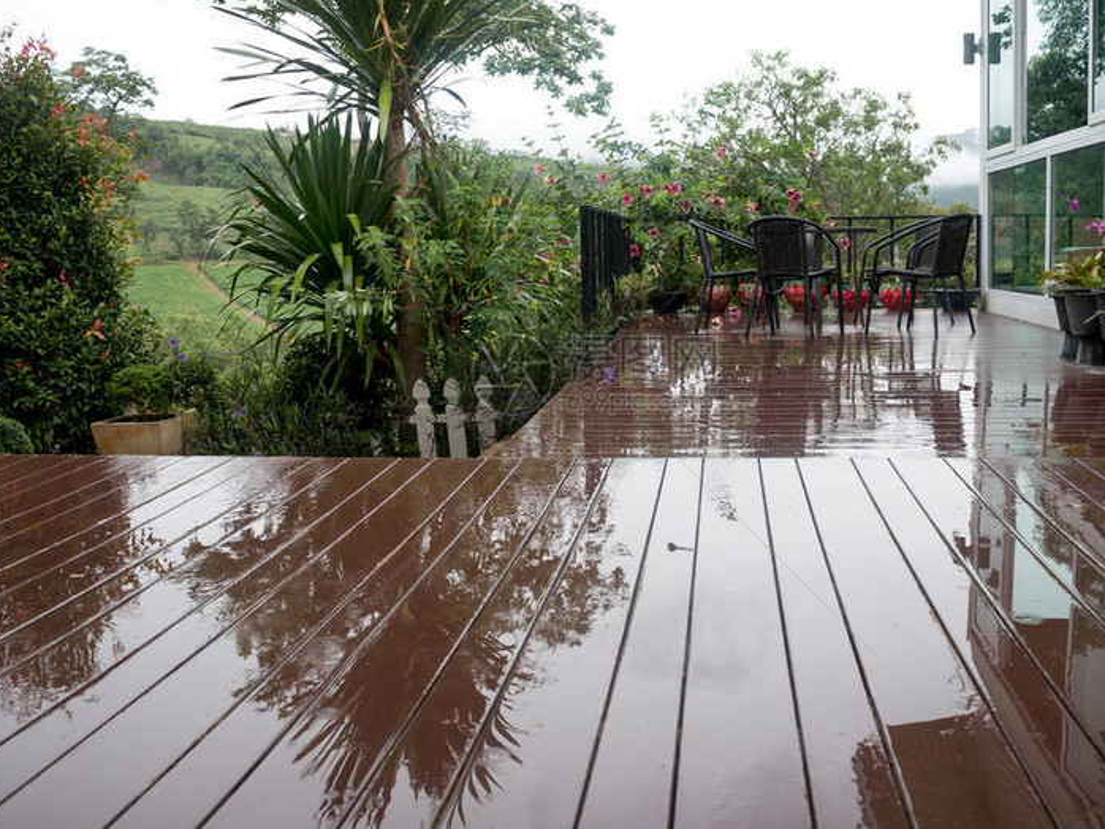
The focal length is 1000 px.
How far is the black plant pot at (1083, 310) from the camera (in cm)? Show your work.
Edges: (1079, 288), (1084, 338)
True size ≈ 26.6 cm
Size in pixels = √((1084 - 1079)² + (338 - 288)²) = 50 px
Depth = focal length · true size / size in pixels = 1000 · 26.6 / 50 = 532.0 cm
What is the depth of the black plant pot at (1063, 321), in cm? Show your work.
Edges: (1061, 290), (1070, 361)
True size ≈ 39.1 cm
Size in pixels = √((1070 - 1061)² + (361 - 290)²) = 72 px
Depth = focal length · true size / size in pixels = 1000 · 39.1 / 72 = 543.1 cm
